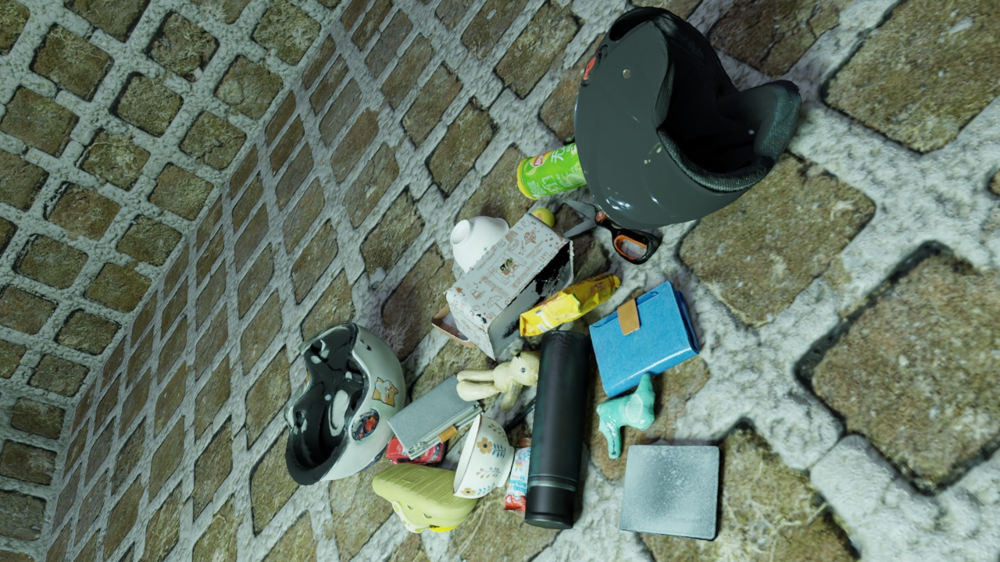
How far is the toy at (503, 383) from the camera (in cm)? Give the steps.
Endpoints: (457, 394), (539, 365)
Physical size ≈ 12.5 cm
Size in the image = √((539 - 457)² + (394 - 365)²) = 87 px
Focal length ≈ 720 px
Distance = focal length · physical size / size in the image = 720 · 12.5 / 87 = 103.4 cm
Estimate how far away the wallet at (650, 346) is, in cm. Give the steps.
Endpoints: (597, 362), (689, 314)
Physical size ≈ 12.9 cm
Size in the image = √((689 - 597)² + (362 - 314)²) = 104 px
Distance = focal length · physical size / size in the image = 720 · 12.9 / 104 = 89.3 cm
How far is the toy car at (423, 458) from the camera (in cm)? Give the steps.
Endpoints: (385, 449), (444, 455)
Physical size ≈ 9.4 cm
Size in the image = √((444 - 385)² + (455 - 449)²) = 59 px
Distance = focal length · physical size / size in the image = 720 · 9.4 / 59 = 114.7 cm
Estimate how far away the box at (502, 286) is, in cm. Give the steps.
Endpoints: (562, 236), (462, 341)
Physical size ≈ 21.3 cm
Size in the image = √((562 - 462)² + (341 - 236)²) = 145 px
Distance = focal length · physical size / size in the image = 720 · 21.3 / 145 = 105.8 cm
